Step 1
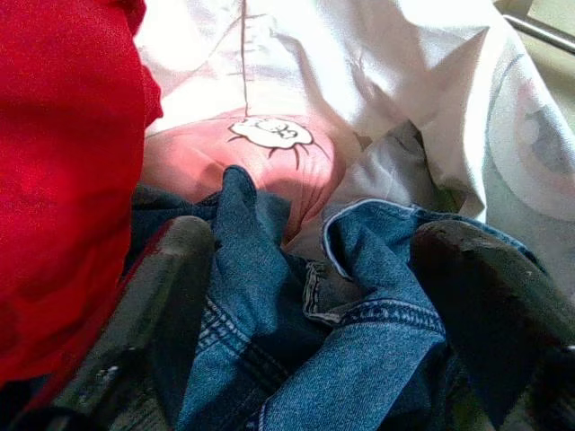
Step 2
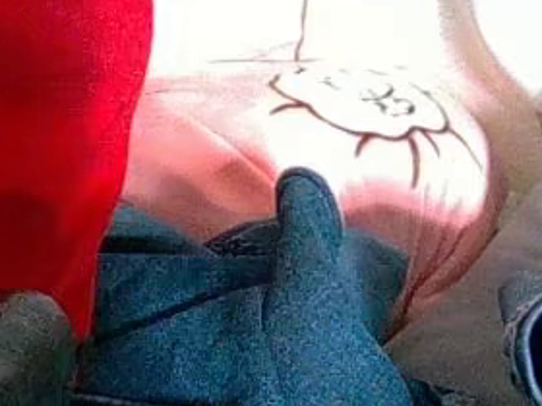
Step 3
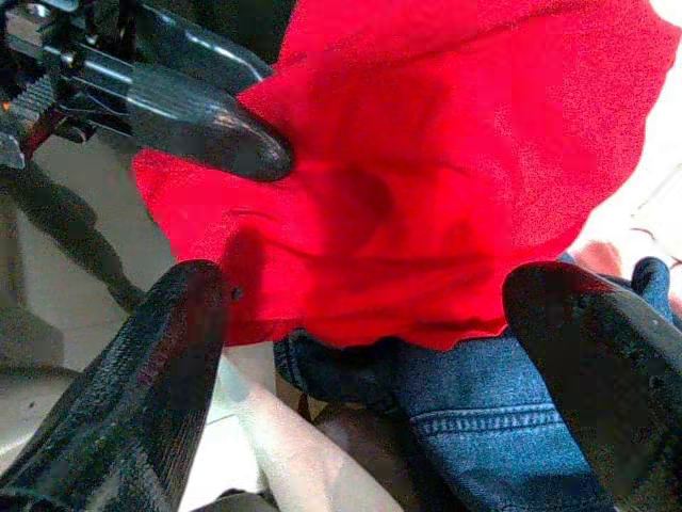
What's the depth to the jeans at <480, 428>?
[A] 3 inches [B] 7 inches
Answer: [B] 7 inches
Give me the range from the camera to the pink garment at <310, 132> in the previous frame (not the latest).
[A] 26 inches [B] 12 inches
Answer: [B] 12 inches
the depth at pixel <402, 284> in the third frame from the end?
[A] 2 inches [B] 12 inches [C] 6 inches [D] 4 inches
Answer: [C] 6 inches
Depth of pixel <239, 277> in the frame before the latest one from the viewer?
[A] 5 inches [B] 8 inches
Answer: [B] 8 inches
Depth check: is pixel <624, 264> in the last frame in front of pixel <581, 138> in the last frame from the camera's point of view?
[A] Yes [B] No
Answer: [B] No
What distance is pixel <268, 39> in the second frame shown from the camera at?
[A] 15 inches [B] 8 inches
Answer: [A] 15 inches
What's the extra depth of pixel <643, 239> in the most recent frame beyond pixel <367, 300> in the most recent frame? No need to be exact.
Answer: 5 inches
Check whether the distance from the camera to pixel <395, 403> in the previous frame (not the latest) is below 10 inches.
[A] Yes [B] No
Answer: [A] Yes
